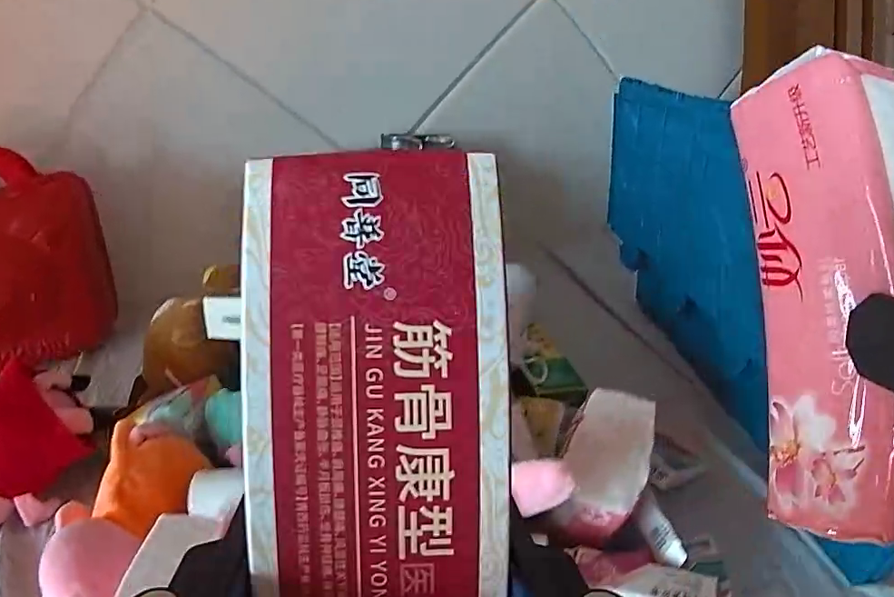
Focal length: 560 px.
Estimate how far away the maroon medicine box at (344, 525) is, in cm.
9.7
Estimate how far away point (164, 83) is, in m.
0.623
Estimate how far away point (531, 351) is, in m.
0.505
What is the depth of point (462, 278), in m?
0.094
